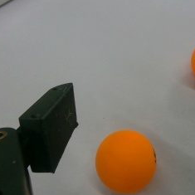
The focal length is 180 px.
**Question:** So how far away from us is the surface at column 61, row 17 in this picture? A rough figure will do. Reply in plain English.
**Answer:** In camera coordinates, the surface at column 61, row 17 has a depth of 0.30 meters.

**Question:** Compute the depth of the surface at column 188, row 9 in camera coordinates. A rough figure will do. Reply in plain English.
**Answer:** As far as I can tell, the surface at column 188, row 9 is 0.23 meters from the camera.

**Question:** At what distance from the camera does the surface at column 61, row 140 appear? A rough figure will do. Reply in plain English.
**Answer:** The distance between the lens and the surface at column 61, row 140 is 0.08 meters.

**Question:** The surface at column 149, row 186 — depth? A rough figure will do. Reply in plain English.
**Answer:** The scene depth at the surface at column 149, row 186 is 0.12 meters.

